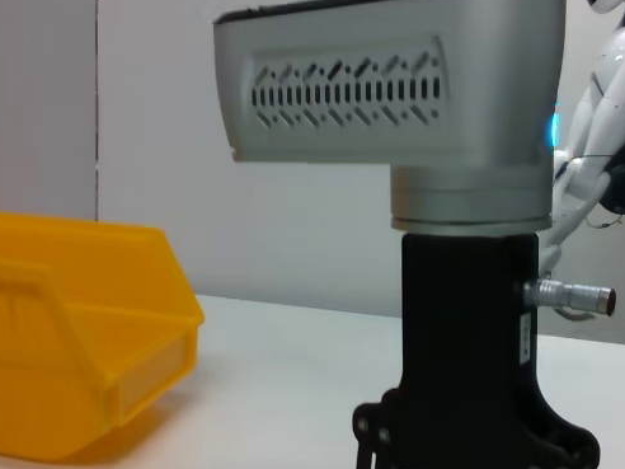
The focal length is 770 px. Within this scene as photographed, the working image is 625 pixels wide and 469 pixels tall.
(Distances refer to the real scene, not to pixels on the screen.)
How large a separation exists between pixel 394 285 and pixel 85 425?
46.3 cm

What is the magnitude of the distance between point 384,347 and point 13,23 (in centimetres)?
43.7

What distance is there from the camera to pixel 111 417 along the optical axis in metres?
0.422

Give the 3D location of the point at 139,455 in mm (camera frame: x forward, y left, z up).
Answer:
(458, 103, -132)

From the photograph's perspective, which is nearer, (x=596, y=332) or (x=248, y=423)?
(x=248, y=423)

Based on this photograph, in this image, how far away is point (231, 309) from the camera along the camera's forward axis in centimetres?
79.5

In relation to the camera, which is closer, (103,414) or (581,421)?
(103,414)

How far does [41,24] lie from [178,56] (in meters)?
0.145

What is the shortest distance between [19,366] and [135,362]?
6.2 cm

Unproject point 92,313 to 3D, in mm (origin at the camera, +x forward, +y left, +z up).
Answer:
(548, 157, -56)

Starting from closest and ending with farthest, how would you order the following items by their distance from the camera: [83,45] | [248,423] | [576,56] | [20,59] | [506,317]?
[506,317] < [248,423] < [20,59] < [83,45] < [576,56]

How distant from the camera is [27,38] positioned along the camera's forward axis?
2.335 feet

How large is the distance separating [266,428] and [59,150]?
0.414 meters

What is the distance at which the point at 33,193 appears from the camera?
2.441 ft

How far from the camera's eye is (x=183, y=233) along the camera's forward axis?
33.76 inches

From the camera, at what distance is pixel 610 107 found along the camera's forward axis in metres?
1.798

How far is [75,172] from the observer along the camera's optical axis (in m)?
0.817

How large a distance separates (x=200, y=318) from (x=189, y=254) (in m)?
0.336

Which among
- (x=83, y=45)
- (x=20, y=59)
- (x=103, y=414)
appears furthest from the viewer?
(x=83, y=45)

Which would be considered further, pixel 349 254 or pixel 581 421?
pixel 349 254

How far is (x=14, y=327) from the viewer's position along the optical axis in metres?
0.418

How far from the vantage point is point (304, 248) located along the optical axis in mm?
839

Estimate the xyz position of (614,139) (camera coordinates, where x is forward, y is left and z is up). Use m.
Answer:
(1.791, -0.685, 0.217)
